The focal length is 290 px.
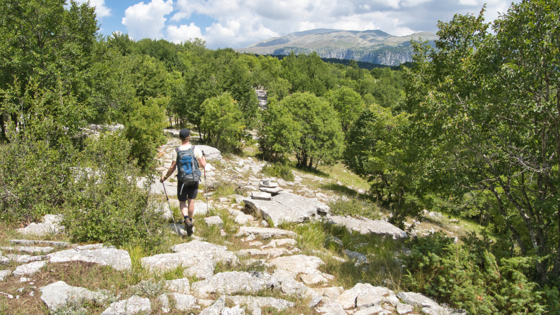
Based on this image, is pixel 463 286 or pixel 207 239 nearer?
pixel 463 286

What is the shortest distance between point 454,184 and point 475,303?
105 inches

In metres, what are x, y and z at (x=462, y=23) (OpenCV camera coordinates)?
(5.42, -3.96, 8.46)

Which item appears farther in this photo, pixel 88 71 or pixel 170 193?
pixel 88 71

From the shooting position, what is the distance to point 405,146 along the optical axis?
33.1 ft

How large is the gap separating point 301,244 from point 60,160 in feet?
22.8

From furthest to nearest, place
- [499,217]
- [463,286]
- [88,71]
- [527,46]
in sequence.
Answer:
[88,71] > [499,217] > [527,46] > [463,286]

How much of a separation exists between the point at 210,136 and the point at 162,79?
19748 millimetres

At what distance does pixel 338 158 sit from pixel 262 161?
865 centimetres

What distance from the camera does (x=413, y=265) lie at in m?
6.13

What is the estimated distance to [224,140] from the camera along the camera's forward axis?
30.0 m

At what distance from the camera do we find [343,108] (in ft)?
202

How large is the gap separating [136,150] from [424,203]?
643 inches

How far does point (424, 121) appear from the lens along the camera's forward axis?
841cm

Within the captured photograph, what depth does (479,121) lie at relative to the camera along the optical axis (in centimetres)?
639

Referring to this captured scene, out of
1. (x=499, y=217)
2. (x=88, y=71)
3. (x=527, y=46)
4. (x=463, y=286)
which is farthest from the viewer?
(x=88, y=71)

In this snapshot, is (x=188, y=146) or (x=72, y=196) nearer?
(x=72, y=196)

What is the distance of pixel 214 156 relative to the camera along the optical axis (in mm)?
23688

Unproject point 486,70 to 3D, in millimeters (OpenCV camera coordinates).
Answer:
(4684, -1962, 6473)

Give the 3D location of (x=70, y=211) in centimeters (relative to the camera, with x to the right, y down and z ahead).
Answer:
(-425, 109, 580)

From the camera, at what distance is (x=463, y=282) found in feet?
16.6

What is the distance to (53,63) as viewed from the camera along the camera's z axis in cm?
1780

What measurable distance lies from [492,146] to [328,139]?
87.5 ft
